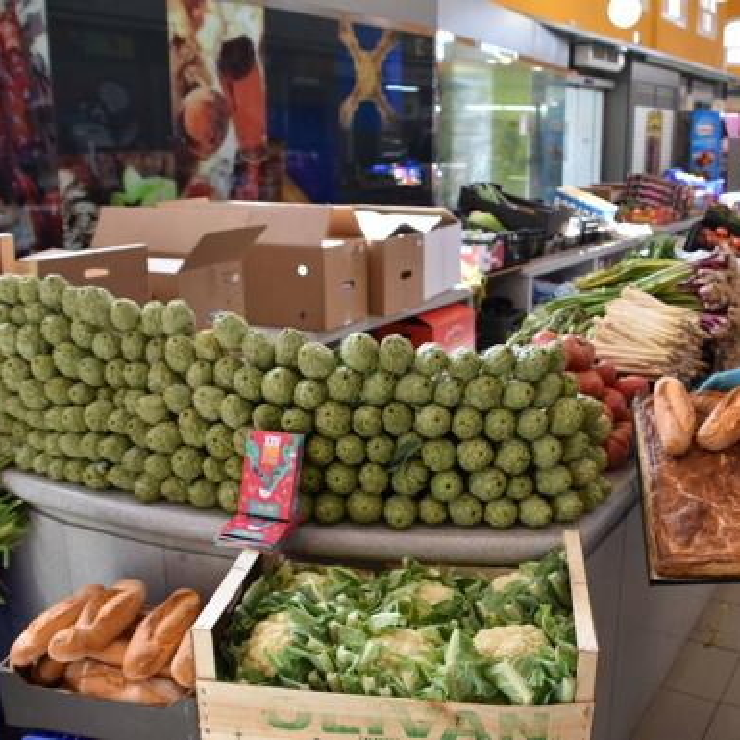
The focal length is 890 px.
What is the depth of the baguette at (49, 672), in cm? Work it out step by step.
Edges: (32, 669), (64, 678)
Physical size ≈ 7.4 cm
Size in the image = √((64 - 32)² + (678 - 669)²) = 33 px
Depth = focal length × physical size / size in the image = 890 × 7.4 / 33 = 199.6 cm
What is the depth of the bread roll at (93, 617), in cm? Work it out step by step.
Edges: (58, 662), (140, 581)
Physical size ≈ 25.6 cm
Size in the image = √((140 - 58)² + (662 - 581)²) = 115 px
Depth = focal length × physical size / size in the image = 890 × 25.6 / 115 = 198.1 cm
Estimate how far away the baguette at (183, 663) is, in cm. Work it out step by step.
Edges: (185, 632), (189, 688)
Physical size ≈ 11.8 cm
Size in the image = √((189 - 185)² + (688 - 632)²) = 56 px
Depth = focal length × physical size / size in the image = 890 × 11.8 / 56 = 187.5 cm
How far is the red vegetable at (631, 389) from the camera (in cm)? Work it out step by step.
Edges: (616, 386), (650, 386)
Physical size ≈ 11.0 cm
Size in the image = 650 - 616 = 34 px
Depth = focal length × physical size / size in the image = 890 × 11.0 / 34 = 287.9 cm
